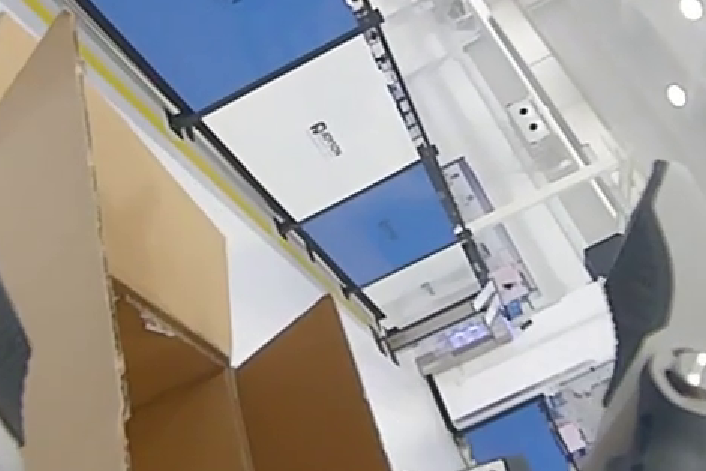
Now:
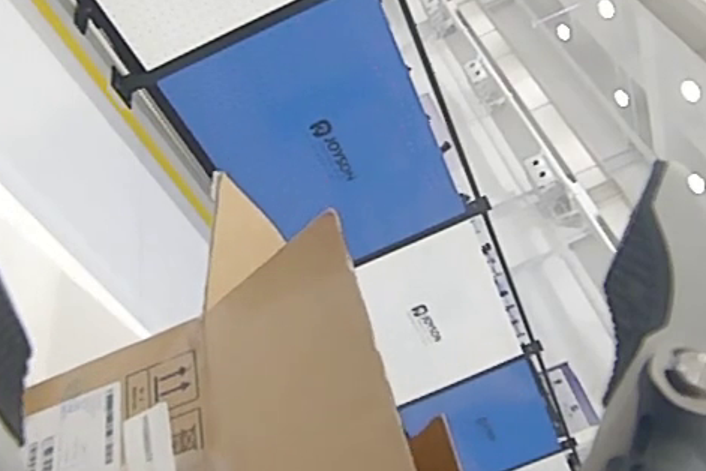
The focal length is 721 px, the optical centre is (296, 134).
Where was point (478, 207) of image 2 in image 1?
[371, 20]
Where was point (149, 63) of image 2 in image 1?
out of view
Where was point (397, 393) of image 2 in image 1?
[301, 208]
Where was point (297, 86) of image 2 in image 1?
out of view
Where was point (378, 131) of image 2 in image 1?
out of view
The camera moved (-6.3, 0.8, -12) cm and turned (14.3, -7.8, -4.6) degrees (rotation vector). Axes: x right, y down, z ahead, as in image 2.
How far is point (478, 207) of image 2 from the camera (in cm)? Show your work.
Match in image 1: (371, 20)
Lens distortion: small
Corrected for the turn = (371, 20) rotated by (-14.3, 7.8, 4.6) degrees = (474, 211)
Disparity in x = 474 - 478 = -4 px, too small to triangulate
Depth ~ 349.8 cm
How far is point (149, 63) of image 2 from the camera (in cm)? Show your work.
Match in image 1: out of view, so can't triangulate
Depth ~ 276.5 cm
